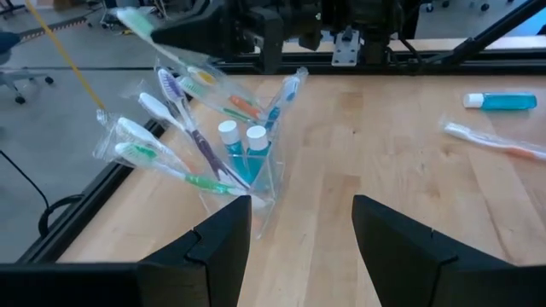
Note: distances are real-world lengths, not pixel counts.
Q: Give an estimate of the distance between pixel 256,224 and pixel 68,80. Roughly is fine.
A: Roughly 11 feet.
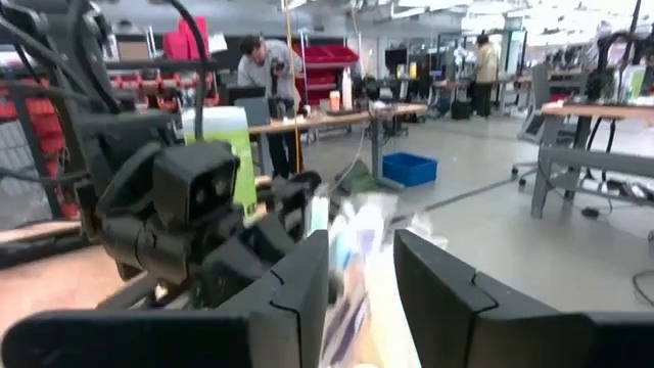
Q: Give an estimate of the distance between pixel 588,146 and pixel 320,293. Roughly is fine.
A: Roughly 10 feet.
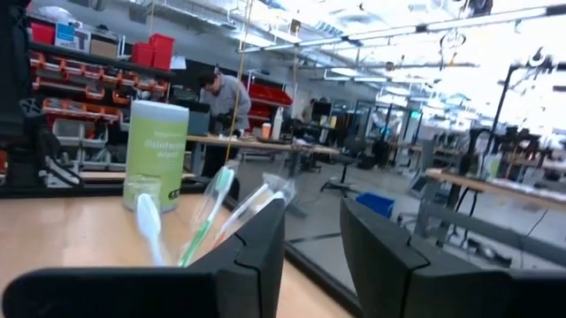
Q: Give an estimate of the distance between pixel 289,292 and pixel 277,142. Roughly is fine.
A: Roughly 8 feet.
